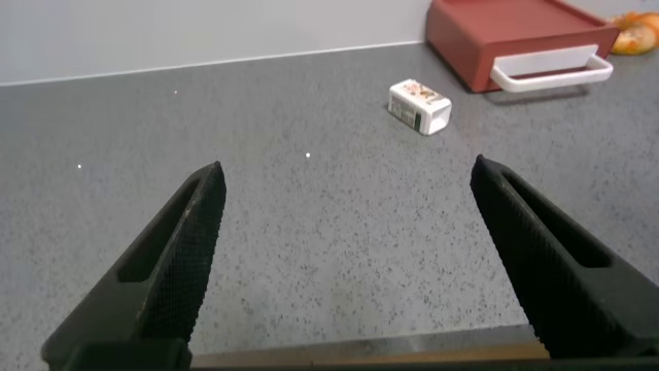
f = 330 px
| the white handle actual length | 6.2 inches |
